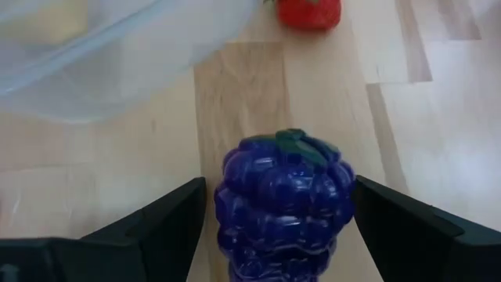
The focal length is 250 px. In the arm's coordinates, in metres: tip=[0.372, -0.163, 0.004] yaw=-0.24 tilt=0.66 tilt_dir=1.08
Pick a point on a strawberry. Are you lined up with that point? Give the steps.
Strawberry: pixel (303, 14)
Spot straight below the gripper: (276, 188)
Gap right in the picture ≈ 0.012 m
Gap up in the picture ≈ 0.081 m
Picture right, in the arm's axes = (cos(yaw), sin(yaw)) = (cos(-0.24), sin(-0.24)) = (0.971, -0.238)
Picture up, in the arm's axes = (-sin(yaw), cos(yaw)) = (0.238, 0.971)
Move = gap right × picture right + gap up × picture up = 0.012 × (0.971, -0.238) + 0.081 × (0.238, 0.971) = (0.031, 0.076) m
New position = tip + move = (0.372, -0.163) + (0.031, 0.076) = (0.403, -0.087) m
Distance to move = √(0.031² + 0.076²) = 0.082 m
Lined up (within 0.02 m)? 0.082 ≥ 0.02, so no
